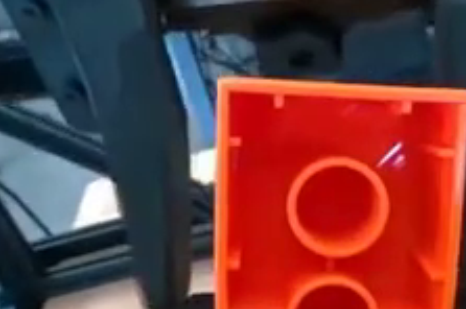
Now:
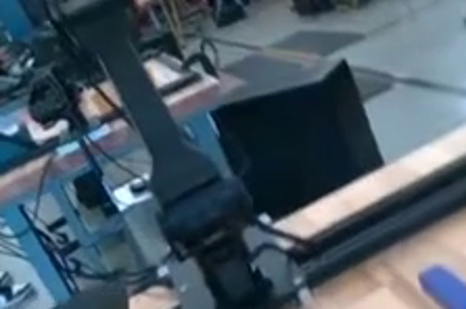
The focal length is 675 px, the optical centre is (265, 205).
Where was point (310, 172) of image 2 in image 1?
out of view
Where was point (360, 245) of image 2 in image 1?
out of view
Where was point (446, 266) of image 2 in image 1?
out of view
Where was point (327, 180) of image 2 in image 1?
out of view
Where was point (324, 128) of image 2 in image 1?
out of view
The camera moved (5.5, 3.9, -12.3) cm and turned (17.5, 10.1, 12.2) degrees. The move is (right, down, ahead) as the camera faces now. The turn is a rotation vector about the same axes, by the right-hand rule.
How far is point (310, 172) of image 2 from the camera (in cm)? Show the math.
Match in image 1: out of view, so can't triangulate
Depth ≈ 262.3 cm
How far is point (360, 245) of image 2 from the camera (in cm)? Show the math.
Match in image 1: out of view, so can't triangulate
Depth ≈ 69.4 cm
